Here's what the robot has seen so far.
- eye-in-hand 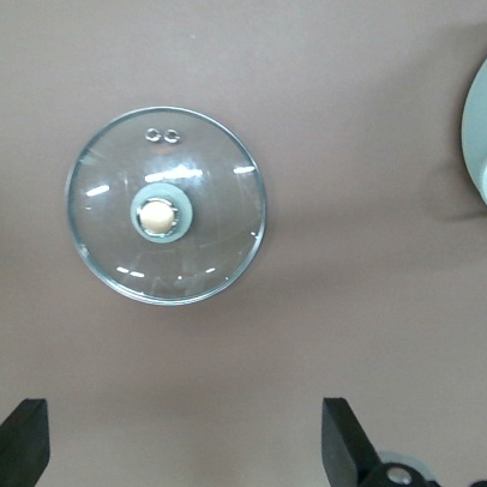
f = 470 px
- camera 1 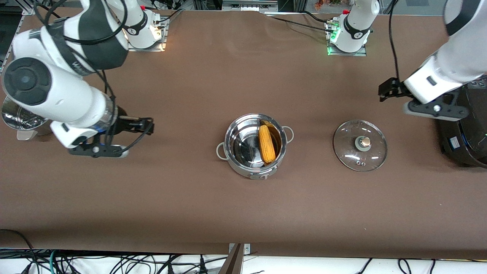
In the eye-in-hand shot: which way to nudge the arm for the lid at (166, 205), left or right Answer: Left.
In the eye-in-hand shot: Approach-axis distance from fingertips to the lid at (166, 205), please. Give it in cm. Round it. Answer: ~34 cm.
